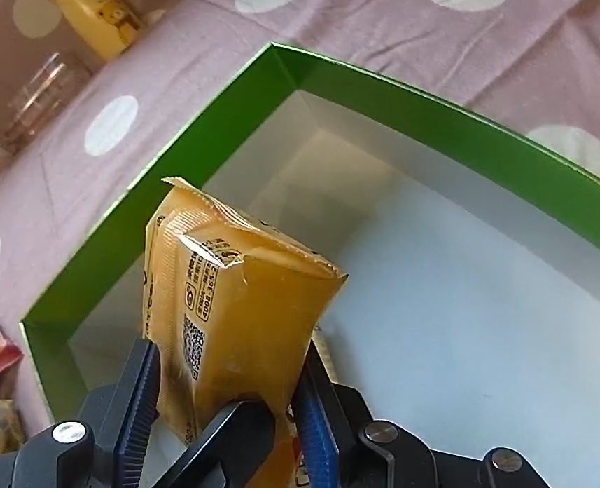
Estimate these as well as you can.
<question>Tell me how far into the scene the orange biscuit packet located at (238, 313) sits, measured from the camera.
(a) 1.9 inches
(b) 0.5 inches
(c) 3.7 inches
(d) 1.0 inches</question>
<answer>(c)</answer>
<question>the green box located at (539, 173) vs the spot at (496, 283), which is further away
(a) the green box located at (539, 173)
(b) the spot at (496, 283)</question>
<answer>(b)</answer>
<question>Quick one: depth of the spot at (276, 394)?
(a) 4.0 inches
(b) 7.0 inches</question>
<answer>(a)</answer>
<question>Please give distance of the orange biscuit packet located at (238, 313) from the spot at (72, 438).
(a) 0.6 inches
(b) 0.4 inches
(c) 1.8 inches
(d) 1.1 inches</question>
<answer>(c)</answer>
<question>Judge whether the spot at (178, 391) lies more than 3 inches away from the camera.
(a) Yes
(b) No</question>
<answer>(a)</answer>
<question>Say the depth of the spot at (483, 287).
(a) 2.2 inches
(b) 4.0 inches
(c) 7.2 inches</question>
<answer>(c)</answer>
<question>From the camera, how far is the spot at (572, 370)?
(a) 5.9 inches
(b) 54.3 inches
(c) 26.0 inches
(d) 12.4 inches</question>
<answer>(a)</answer>
<question>What's the depth to the spot at (354, 410)?
(a) 1.8 inches
(b) 7.4 inches
(c) 0.9 inches
(d) 3.6 inches</question>
<answer>(d)</answer>
